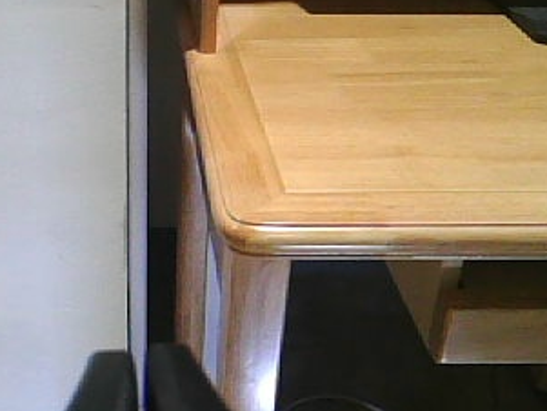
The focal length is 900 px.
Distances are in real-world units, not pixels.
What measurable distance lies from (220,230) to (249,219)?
2.0 cm

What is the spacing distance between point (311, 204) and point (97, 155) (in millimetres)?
312

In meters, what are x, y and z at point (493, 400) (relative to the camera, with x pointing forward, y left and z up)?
(1.563, -0.353, -0.319)

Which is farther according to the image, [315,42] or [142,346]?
[142,346]

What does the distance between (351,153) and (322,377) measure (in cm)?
99.2

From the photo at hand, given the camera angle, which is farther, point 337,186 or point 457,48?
point 457,48

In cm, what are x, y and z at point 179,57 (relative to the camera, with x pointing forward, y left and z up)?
(85.2, 8.9, 14.1)

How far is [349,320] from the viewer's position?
5.611ft

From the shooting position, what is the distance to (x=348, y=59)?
0.800m

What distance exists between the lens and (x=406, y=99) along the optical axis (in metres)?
0.728

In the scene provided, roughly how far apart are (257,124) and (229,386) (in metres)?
0.190

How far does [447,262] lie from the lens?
23.40 inches

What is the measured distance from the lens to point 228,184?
58.8 cm

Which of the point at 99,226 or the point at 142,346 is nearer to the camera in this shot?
the point at 99,226

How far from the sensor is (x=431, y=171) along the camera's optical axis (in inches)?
24.53

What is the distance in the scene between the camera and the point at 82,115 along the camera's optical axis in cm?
79.9

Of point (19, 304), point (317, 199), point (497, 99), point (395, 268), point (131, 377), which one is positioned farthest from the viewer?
point (19, 304)

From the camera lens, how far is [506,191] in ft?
1.990

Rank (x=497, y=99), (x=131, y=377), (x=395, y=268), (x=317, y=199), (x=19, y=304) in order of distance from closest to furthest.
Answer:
(x=131, y=377), (x=317, y=199), (x=395, y=268), (x=497, y=99), (x=19, y=304)

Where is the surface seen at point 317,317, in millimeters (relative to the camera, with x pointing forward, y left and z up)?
(1714, -79, -208)

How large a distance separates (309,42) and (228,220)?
0.323 m

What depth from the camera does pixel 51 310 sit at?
90.0cm

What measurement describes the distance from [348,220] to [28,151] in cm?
37.1
